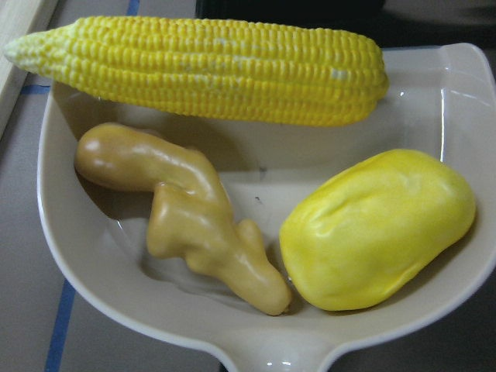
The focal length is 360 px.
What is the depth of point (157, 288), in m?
0.185
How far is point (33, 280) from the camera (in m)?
0.244
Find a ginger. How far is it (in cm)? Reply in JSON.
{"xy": [186, 225], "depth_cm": 17.2}
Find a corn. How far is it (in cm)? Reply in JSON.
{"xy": [217, 70], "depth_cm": 17.3}
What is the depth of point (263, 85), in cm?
17.7
